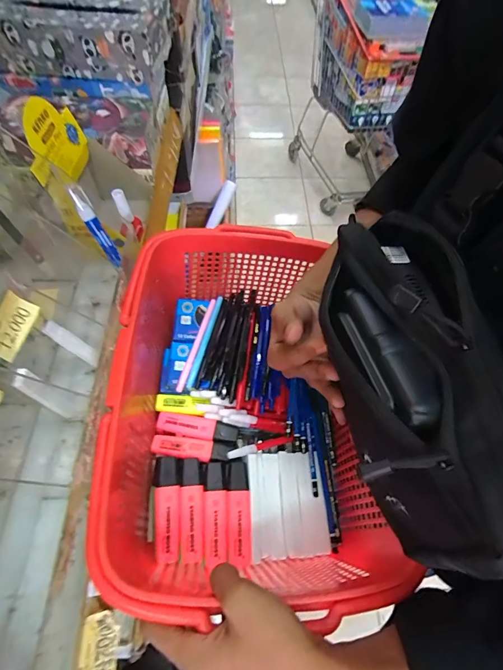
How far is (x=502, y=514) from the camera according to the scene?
16.9 centimetres

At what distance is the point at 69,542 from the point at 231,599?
127 millimetres

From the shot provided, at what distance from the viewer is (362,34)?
49.63 inches

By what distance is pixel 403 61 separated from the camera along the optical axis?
1284mm

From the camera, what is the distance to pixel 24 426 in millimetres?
317

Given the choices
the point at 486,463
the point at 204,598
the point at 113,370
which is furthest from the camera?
the point at 113,370

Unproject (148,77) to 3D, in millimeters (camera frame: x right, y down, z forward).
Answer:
(-137, -344, 472)

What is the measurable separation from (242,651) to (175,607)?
5.9 centimetres

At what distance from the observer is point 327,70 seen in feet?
5.045

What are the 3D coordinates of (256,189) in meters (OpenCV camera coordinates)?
(0.029, -0.785, 1.911)

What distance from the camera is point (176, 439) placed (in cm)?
44.5

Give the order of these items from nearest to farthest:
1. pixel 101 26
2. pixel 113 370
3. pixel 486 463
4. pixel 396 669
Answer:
pixel 486 463
pixel 396 669
pixel 113 370
pixel 101 26

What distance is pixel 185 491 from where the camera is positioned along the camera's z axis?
39.6 centimetres

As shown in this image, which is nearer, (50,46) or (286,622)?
(286,622)

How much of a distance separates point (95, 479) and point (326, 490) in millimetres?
268

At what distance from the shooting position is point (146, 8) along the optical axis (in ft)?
1.518

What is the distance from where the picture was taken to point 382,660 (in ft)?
0.750

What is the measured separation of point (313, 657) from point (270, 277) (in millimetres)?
412

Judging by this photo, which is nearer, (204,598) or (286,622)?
(286,622)

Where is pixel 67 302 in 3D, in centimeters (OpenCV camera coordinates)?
(-20.9, -3.7, 40.2)

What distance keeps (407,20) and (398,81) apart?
175mm

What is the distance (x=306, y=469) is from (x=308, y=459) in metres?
0.012

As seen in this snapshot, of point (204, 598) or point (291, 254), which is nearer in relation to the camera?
point (204, 598)
